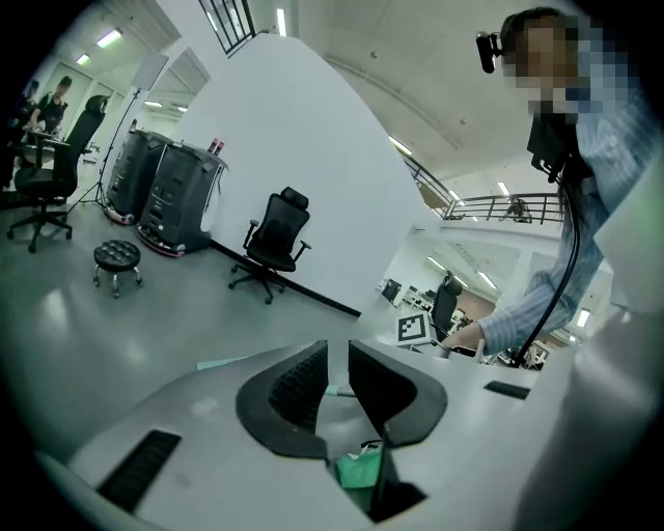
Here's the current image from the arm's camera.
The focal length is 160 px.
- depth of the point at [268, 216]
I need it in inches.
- About 65.8 inches
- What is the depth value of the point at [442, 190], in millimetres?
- About 4169 millimetres
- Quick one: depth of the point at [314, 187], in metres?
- About 1.839 metres
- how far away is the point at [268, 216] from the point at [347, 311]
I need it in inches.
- About 68.3 inches
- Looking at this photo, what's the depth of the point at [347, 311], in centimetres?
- About 235.5 centimetres
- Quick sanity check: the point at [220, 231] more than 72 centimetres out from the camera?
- Yes
